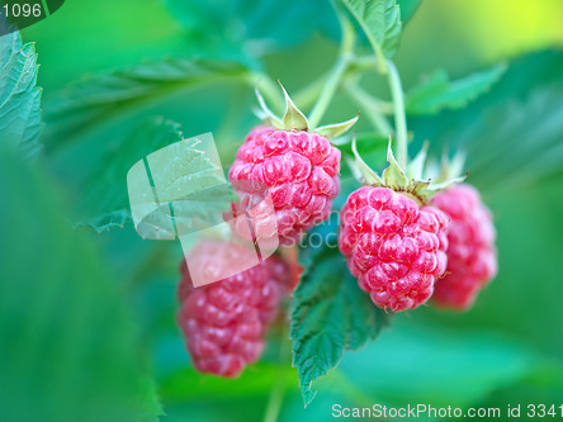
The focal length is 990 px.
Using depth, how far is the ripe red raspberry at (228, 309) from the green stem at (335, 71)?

approximately 0.048 metres

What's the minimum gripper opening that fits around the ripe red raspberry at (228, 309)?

approximately 0.017 metres

